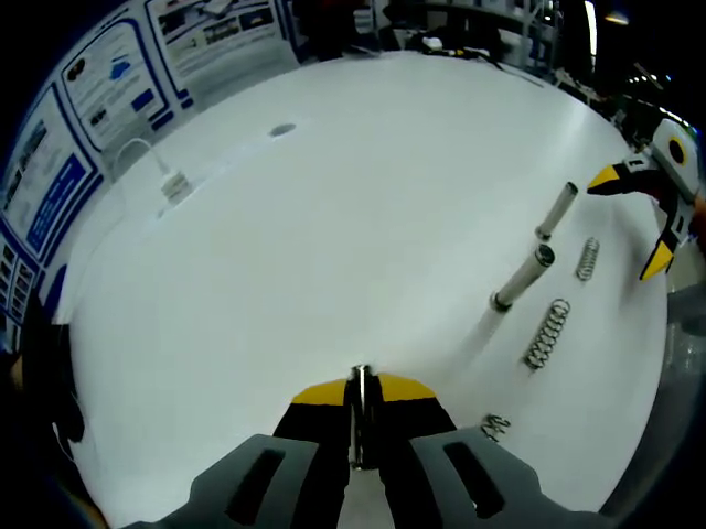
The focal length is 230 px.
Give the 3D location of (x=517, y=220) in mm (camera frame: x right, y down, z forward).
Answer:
(139, -42, 165)

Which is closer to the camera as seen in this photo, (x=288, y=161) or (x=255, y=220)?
(x=255, y=220)

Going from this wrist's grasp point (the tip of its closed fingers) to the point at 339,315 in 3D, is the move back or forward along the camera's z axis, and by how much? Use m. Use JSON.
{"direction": "forward", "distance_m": 0.026}

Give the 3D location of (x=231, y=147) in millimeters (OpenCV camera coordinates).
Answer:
(-194, -190, 289)

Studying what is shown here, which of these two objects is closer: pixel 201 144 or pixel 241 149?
pixel 241 149

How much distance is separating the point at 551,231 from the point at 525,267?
0.094m

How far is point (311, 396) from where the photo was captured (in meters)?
0.087

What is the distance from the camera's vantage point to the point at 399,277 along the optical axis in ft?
0.493

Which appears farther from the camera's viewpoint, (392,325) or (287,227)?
(287,227)

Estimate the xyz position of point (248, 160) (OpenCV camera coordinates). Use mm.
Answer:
(-137, -140, 253)

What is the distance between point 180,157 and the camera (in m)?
0.327

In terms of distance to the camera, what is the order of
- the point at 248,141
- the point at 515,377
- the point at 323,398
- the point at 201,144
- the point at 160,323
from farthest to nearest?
1. the point at 201,144
2. the point at 248,141
3. the point at 160,323
4. the point at 515,377
5. the point at 323,398

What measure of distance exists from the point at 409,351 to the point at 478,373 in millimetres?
44

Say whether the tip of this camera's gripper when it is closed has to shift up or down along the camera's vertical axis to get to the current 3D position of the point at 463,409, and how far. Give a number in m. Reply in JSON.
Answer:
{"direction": "down", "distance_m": 0.019}

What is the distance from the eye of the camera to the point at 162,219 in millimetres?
223

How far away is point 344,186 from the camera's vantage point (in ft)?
0.659

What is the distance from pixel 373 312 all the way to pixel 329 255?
2.07 inches

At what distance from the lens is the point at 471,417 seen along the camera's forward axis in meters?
0.101

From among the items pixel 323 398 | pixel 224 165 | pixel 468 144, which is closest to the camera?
pixel 323 398

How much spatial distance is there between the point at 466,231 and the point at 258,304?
160 mm

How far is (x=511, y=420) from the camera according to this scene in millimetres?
94

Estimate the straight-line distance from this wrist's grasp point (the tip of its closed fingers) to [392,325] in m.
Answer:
0.036

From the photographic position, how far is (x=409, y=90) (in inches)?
13.46

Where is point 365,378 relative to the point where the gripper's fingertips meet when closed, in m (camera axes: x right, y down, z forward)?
(0.001, 0.000, 0.001)

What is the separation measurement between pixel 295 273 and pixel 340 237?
42mm

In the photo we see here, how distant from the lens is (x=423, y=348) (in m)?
0.126

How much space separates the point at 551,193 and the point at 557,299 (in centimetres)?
13.3
